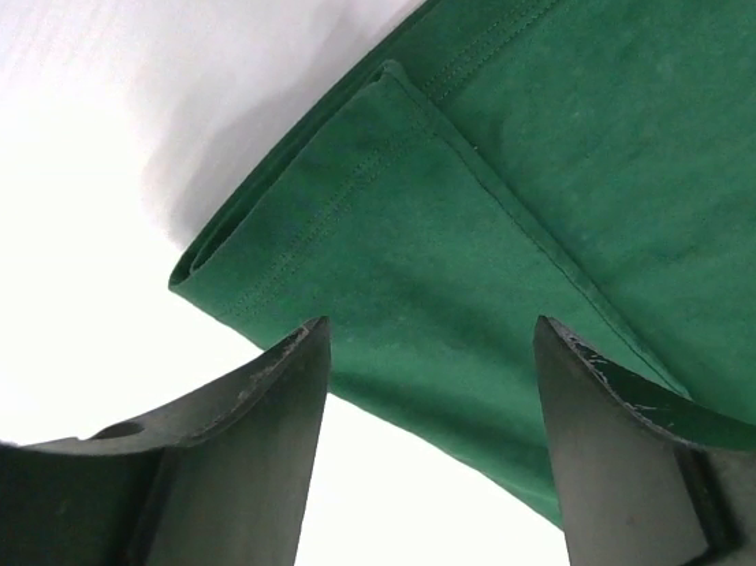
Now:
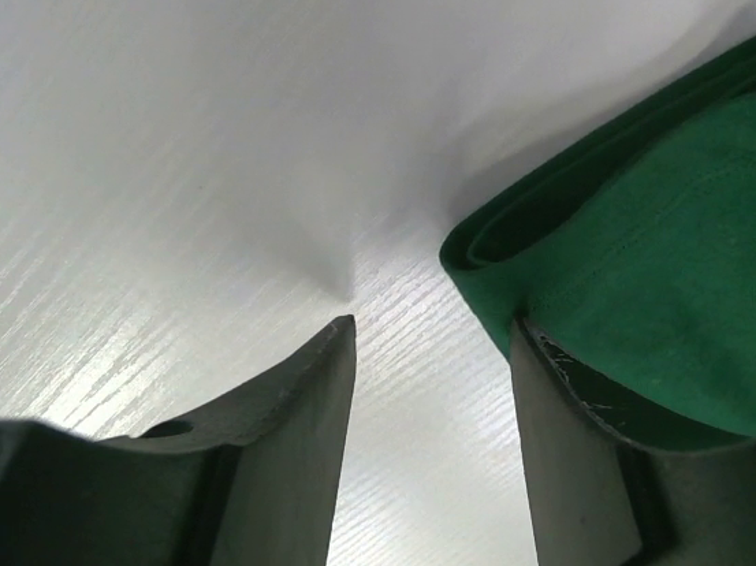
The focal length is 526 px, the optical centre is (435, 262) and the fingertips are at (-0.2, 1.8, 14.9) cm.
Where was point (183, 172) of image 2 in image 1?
out of view
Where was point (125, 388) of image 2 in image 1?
out of view
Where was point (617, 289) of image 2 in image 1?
[322, 273]
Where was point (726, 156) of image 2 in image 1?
[370, 146]
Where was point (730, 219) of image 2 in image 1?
[406, 196]
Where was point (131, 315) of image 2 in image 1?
out of view
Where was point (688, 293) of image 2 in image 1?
[402, 264]
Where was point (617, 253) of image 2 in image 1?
[304, 244]
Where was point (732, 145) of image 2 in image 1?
[370, 137]
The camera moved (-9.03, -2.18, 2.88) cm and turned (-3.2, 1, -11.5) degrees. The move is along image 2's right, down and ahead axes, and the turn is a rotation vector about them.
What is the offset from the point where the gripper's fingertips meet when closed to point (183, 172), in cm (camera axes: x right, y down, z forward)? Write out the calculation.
In image 1: out of view, so can't triangulate
Depth: about 13.4 cm
Right of the camera = (x - centre x) * depth / focal length = (183 - 435) * 13.4 / 526 = -6.4 cm
Down from the camera = (y - centre y) * depth / focal length = (172 - 262) * 13.4 / 526 = -2.3 cm
Offset = (right, down, depth) - fingertips = (-6.4, -2.3, 13.4) - (-0.2, 1.8, 14.9) = (-6.2, -4.1, -1.5) cm
Would the fingertips close on that exact spot? no
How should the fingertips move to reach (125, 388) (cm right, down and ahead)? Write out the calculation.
In image 1: out of view, so can't triangulate
Depth: about 16.0 cm
Right of the camera = (x - centre x) * depth / focal length = (125 - 435) * 16.0 / 526 = -9.4 cm
Down from the camera = (y - centre y) * depth / focal length = (388 - 262) * 16.0 / 526 = 3.8 cm
Offset = (right, down, depth) - fingertips = (-9.4, 3.8, 16.0) - (-0.2, 1.8, 14.9) = (-9.2, 2.0, 1.1) cm
Would the fingertips close on that exact spot? no
